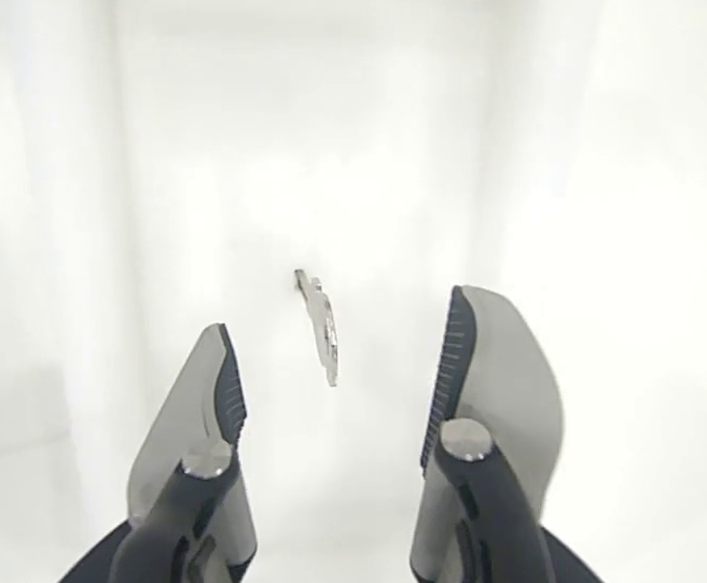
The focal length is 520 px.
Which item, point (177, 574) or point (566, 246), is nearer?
point (177, 574)

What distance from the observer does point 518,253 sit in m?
0.216

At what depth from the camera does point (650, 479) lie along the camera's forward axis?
0.267 meters

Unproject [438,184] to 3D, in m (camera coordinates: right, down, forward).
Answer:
(0.033, -0.041, 0.199)

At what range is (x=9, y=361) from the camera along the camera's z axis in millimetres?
192

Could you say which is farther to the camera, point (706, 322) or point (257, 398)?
point (706, 322)

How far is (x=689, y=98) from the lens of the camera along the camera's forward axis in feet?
0.694

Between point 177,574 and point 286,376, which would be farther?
point 286,376

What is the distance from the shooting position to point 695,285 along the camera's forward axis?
23.7 cm

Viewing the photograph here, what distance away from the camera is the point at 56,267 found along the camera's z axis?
185 mm

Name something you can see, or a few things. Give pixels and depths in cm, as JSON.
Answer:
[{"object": "small silver metal key", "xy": [321, 327], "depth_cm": 19.9}, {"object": "shallow white rectangular tray", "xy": [47, 105], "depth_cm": 17.0}]

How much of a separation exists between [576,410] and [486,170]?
12.3 centimetres

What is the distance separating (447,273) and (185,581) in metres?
0.161

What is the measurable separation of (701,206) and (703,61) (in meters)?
0.057

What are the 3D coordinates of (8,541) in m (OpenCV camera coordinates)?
(-0.157, 0.113, 0.214)

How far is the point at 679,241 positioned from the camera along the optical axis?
9.02 inches

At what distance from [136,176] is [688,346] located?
0.250 meters

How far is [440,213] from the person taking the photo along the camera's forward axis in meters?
0.202
